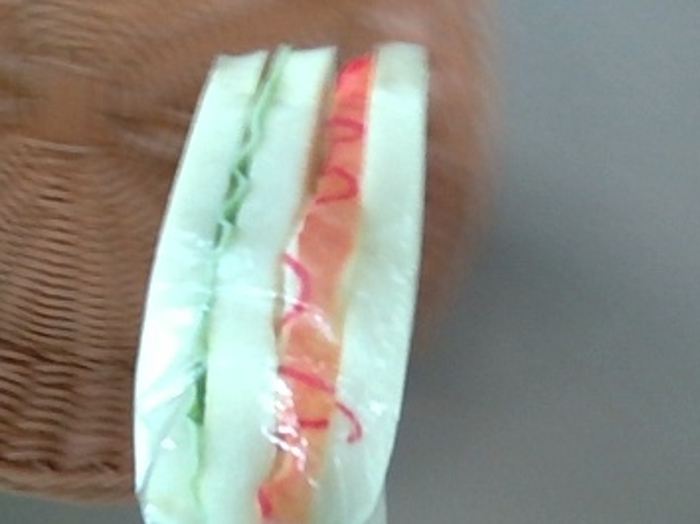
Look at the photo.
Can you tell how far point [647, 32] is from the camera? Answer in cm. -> Depth: 28.2 cm.
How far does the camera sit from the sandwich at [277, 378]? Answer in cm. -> Depth: 11.7 cm.
